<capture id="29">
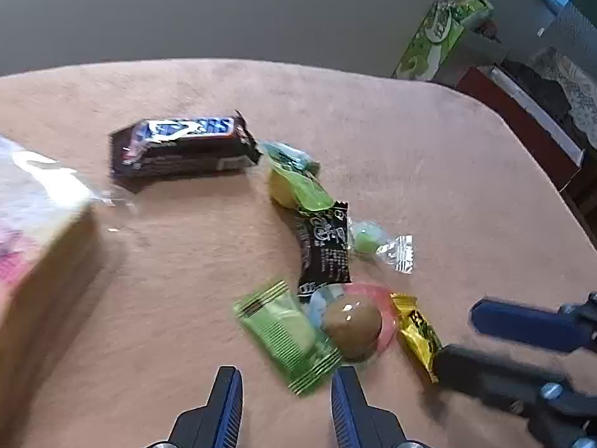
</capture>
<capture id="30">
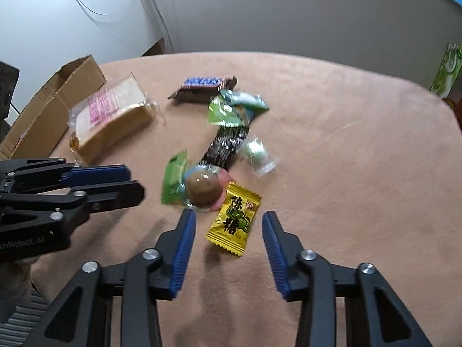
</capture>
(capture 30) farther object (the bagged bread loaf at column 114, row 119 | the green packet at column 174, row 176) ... The bagged bread loaf
